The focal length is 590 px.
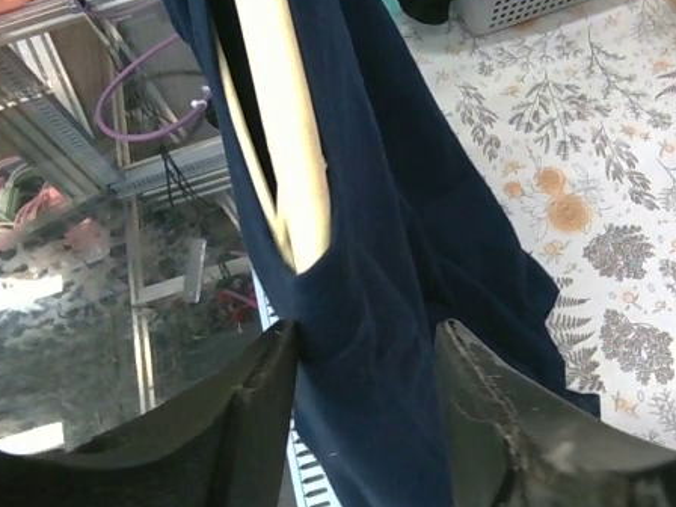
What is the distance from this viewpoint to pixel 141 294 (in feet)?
1.986

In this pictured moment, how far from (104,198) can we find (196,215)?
0.385 ft

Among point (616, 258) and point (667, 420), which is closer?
point (667, 420)

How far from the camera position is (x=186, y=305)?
0.591m

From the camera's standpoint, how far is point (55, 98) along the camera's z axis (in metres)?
0.761

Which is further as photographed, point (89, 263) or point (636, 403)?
point (89, 263)

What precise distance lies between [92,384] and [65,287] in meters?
0.115

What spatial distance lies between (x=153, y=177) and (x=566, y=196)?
1.456 ft

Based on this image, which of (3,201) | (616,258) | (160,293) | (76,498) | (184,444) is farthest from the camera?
(3,201)

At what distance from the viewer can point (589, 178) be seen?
57.4cm

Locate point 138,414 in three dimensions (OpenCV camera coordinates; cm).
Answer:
(-18.3, 14.8, 55.2)

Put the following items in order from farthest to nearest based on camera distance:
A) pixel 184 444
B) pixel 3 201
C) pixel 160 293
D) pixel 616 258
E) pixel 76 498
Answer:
pixel 3 201 → pixel 160 293 → pixel 616 258 → pixel 184 444 → pixel 76 498

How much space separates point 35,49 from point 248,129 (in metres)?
0.790

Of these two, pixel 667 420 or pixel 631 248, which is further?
pixel 631 248

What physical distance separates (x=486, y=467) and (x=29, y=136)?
31.02 inches

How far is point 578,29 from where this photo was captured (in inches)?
25.77

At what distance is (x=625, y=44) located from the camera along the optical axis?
25.01 inches

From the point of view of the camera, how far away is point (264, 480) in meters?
0.099

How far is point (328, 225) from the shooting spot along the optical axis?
140mm

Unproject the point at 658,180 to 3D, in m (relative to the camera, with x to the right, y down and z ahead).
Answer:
(0.314, -0.072, 0.560)

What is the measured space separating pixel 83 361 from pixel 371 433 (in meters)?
0.491

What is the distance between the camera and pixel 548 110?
0.615 meters

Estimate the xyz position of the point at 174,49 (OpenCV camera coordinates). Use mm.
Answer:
(-208, -260, 759)
